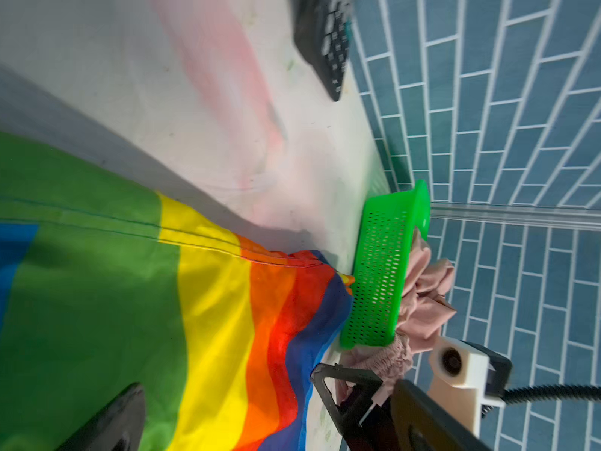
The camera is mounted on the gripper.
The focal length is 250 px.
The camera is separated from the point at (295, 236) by 33.1cm.
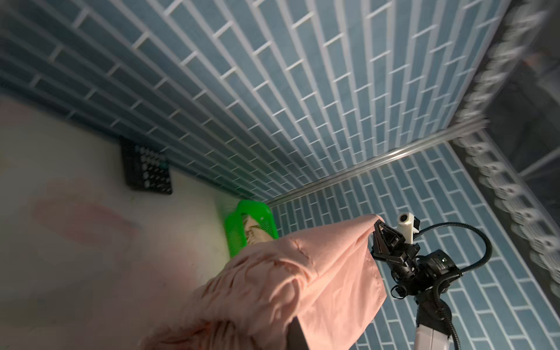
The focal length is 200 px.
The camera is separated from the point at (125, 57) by 32.9cm.
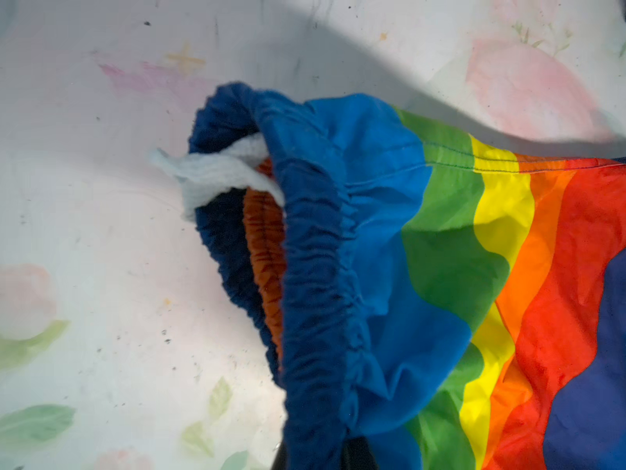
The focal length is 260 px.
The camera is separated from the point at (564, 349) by 22.2cm.
